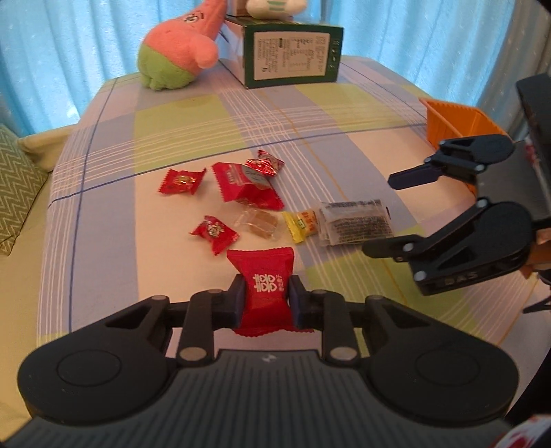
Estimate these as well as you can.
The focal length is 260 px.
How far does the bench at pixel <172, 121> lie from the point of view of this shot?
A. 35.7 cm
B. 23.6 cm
A.

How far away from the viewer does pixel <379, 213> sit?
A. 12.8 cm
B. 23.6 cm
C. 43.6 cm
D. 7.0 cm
B.

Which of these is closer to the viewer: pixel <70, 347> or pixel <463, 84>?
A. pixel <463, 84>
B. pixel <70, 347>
B.

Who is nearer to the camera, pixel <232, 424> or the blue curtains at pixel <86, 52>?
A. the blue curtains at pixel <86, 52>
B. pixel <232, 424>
B.

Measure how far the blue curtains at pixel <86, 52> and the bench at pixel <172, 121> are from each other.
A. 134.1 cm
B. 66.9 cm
B.

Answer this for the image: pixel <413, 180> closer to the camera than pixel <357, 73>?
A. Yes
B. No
A.

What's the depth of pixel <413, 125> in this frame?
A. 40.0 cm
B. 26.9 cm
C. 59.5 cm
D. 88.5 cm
A.

